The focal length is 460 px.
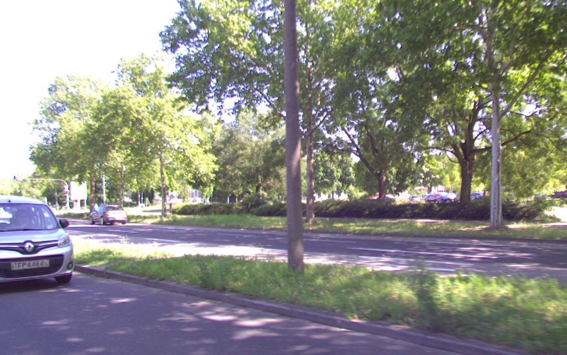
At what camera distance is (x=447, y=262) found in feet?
30.0

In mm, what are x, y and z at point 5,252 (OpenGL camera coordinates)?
(-5386, -1444, -9484)

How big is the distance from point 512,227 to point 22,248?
669 inches

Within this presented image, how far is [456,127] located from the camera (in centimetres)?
3078

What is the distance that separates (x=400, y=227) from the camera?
69.1 feet

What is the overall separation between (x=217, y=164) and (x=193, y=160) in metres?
5.68

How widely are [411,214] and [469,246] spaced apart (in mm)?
17869

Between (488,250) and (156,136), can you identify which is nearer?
(488,250)

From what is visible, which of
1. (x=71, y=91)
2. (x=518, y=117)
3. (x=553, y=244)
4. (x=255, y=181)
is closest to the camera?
(x=553, y=244)

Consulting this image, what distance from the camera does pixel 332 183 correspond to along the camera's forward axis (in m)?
71.2

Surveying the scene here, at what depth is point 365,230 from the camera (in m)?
21.2

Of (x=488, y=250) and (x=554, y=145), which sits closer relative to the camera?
(x=488, y=250)

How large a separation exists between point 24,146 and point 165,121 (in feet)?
104

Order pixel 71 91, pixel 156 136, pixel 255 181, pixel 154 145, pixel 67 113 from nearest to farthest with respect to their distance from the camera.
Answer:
pixel 156 136 < pixel 154 145 < pixel 255 181 < pixel 67 113 < pixel 71 91

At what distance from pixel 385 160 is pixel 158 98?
1938cm

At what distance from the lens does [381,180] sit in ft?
135

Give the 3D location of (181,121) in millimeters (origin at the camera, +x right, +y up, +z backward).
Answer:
(-8740, 4737, -41265)

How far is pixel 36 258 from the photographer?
31.8ft

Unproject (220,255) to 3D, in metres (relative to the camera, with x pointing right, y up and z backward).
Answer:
(-1.21, -1.49, -9.15)

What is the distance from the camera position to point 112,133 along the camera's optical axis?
40.8 m

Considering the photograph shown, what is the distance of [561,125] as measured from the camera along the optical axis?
23920mm

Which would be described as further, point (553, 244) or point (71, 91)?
point (71, 91)

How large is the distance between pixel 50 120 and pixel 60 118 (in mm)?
5406
